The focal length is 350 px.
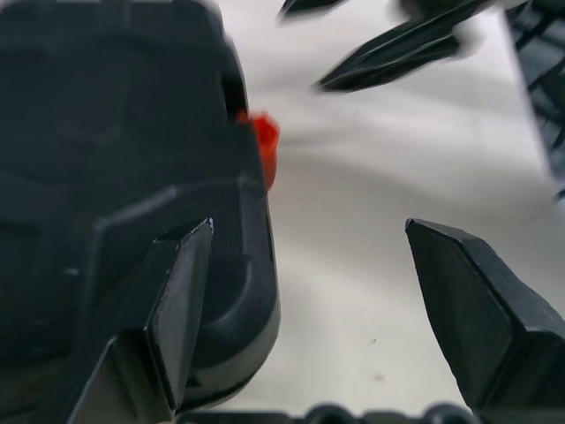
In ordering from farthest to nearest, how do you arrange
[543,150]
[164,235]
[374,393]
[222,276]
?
[543,150]
[374,393]
[222,276]
[164,235]

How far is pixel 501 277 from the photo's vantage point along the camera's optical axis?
0.218ft

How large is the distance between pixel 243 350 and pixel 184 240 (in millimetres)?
44

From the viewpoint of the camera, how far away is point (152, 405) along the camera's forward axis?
0.065 meters

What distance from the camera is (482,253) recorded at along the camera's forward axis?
72mm

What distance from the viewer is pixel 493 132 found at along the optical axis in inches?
12.18

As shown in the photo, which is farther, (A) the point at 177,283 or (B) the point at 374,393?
(B) the point at 374,393

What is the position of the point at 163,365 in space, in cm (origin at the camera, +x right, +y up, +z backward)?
(-2.1, -2.8, -6.3)

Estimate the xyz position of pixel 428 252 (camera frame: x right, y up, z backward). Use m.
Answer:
(0.039, -0.010, -0.090)

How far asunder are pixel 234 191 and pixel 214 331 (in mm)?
51

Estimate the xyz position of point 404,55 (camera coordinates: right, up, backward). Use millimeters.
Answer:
(62, 79, -172)

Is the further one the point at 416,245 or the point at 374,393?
the point at 374,393

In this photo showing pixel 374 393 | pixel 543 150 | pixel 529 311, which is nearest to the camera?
pixel 529 311

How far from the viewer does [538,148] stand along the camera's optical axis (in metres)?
0.302

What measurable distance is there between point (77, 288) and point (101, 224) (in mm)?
21

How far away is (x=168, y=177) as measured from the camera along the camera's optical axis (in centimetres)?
13.0

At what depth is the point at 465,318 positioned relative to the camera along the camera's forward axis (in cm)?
7.2

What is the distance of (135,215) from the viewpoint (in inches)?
4.46

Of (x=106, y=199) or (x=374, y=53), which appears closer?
(x=106, y=199)

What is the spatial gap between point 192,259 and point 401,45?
0.496ft

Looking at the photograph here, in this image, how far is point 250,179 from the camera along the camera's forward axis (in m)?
0.131

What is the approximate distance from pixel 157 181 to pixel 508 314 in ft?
0.373

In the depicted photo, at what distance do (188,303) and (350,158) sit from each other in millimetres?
203
